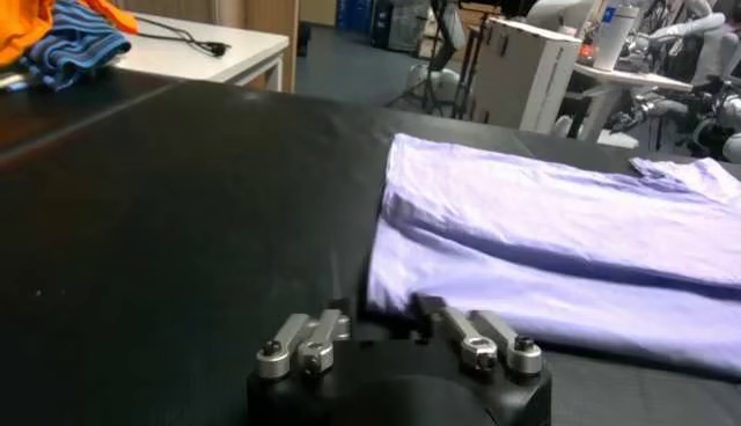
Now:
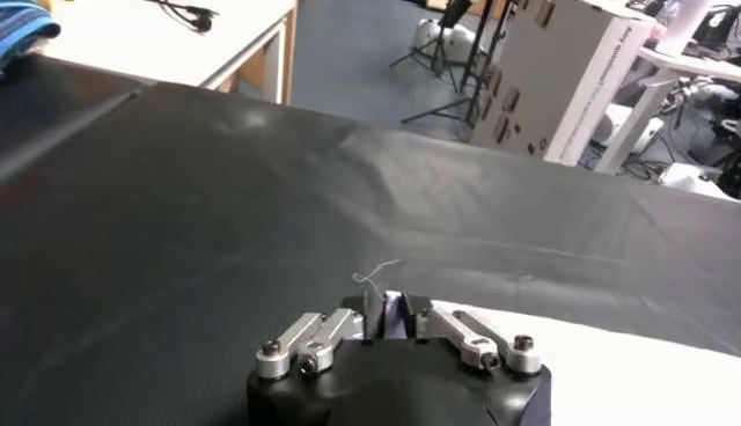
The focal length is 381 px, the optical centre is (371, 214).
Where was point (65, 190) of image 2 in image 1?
[142, 119]
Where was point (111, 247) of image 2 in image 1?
[168, 138]
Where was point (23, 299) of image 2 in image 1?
[129, 152]
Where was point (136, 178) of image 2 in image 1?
[179, 115]
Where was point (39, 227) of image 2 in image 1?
[131, 131]
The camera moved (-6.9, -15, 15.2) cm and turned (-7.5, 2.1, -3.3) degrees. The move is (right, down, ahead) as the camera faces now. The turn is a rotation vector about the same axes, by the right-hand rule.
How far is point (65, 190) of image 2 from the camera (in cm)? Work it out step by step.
Same point in image 1: (142, 119)
Lens distortion: small
Without the rotation = (142, 119) rotated by (7.5, -2.1, 3.3) degrees = (119, 46)
Disparity in y = 46 - 190 = -144 px
Pixels from centre = 46 - 214 = -168 px
Depth = (focal length * move down - pixels from centre * move ahead) / disparity = (381 * (-15) - (-168) * 15.2) / (-144) = (-5715 - (-2553.6)) / (-144) = -3161.4 / (-144) = 22.0 cm
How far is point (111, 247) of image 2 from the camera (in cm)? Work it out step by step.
Same point in image 1: (168, 138)
Lens distortion: small
Without the rotation = (168, 138) rotated by (7.5, -2.1, 3.3) degrees = (148, 69)
Disparity in y = 69 - 247 = -178 px
Pixels from centre = 69 - 214 = -145 px
Depth = (focal length * move down - pixels from centre * move ahead) / disparity = (381 * (-15) - (-145) * 15.2) / (-178) = (-5715 - (-2204)) / (-178) = -3511 / (-178) = 19.7 cm
